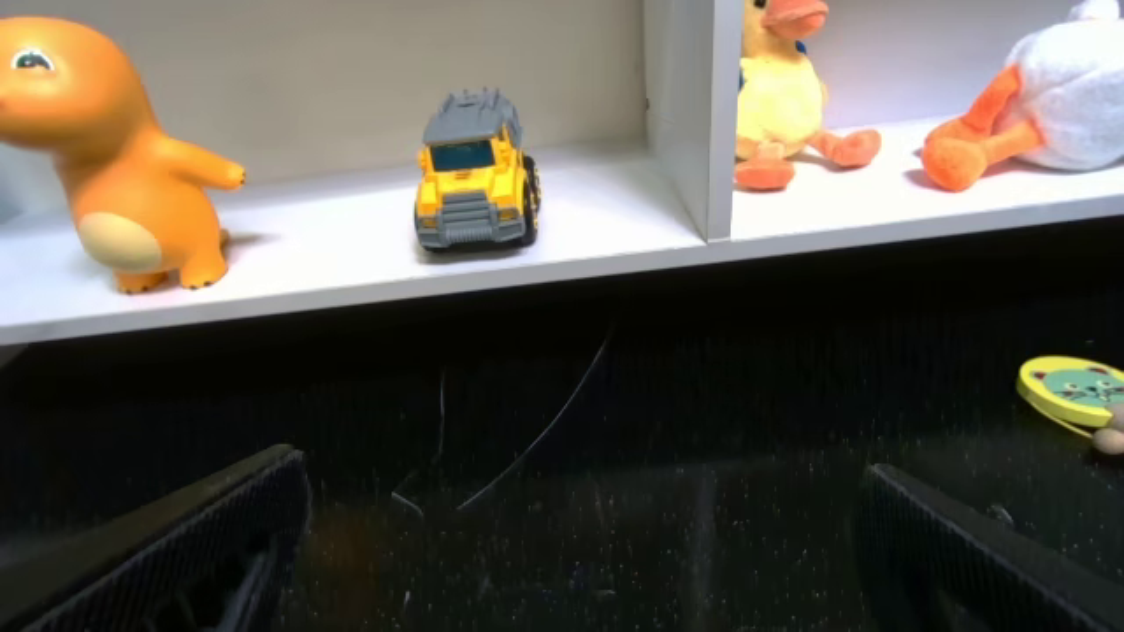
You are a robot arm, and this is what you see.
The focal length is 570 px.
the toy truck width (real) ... 65 mm
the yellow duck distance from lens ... 336 mm
